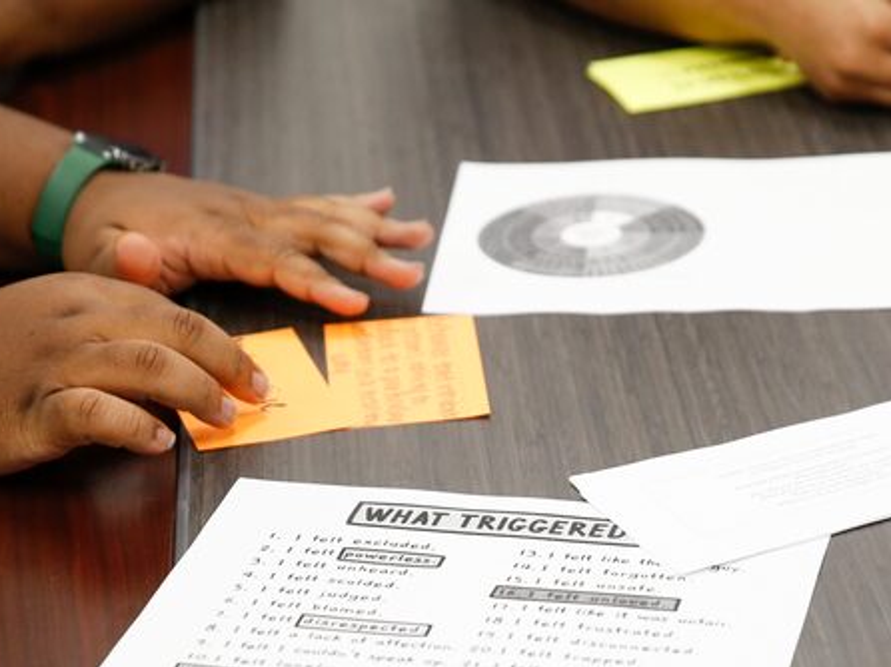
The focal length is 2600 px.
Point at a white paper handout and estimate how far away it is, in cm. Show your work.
Position in the image: (460, 630)
Edge pixels: (142, 612), (796, 648)
Size in the image = √((796 - 142)² + (648 - 612)²) = 655 px
Physical size ≈ 26.1 cm
Distance = focal length · physical size / size in the image = 2600 · 26.1 / 655 = 103.6 cm
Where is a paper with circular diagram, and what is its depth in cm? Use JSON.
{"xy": [700, 236], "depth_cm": 130.1}
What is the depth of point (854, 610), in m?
1.03
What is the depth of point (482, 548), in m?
1.08
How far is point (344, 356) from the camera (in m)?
1.22
